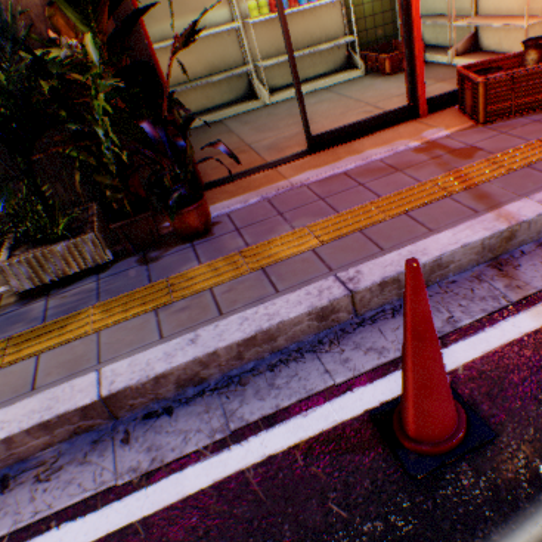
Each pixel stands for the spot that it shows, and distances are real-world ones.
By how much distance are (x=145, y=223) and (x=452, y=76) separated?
438 centimetres

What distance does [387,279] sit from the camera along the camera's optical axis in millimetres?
2598

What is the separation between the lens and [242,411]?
232 centimetres

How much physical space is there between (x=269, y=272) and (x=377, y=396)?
3.67 feet

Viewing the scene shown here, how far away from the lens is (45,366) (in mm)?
2747

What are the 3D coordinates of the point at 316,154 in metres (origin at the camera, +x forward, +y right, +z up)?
(4.61, 0.47, 1.10)

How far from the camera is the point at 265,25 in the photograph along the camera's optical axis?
6712 millimetres

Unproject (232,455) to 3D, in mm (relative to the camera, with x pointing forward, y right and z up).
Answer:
(2122, -164, -842)

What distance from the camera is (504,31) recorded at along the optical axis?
5703 millimetres

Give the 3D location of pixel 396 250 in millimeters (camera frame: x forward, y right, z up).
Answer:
(2803, 771, 118)

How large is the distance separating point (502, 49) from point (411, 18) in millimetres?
2270

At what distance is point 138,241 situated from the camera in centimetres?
368

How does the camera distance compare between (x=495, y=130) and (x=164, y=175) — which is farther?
(x=495, y=130)

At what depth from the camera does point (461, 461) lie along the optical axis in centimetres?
176

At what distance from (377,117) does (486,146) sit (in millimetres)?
1263

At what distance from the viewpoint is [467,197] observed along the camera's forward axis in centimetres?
313

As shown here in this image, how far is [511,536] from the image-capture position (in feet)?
4.85

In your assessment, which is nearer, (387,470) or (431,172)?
(387,470)

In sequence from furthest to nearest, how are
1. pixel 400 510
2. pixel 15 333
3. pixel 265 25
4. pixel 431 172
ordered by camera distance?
1. pixel 265 25
2. pixel 431 172
3. pixel 15 333
4. pixel 400 510

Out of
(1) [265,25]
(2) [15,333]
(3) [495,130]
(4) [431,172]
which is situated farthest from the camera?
(1) [265,25]

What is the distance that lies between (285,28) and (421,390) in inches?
137

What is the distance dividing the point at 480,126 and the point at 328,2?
11.0ft

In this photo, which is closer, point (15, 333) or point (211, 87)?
point (15, 333)
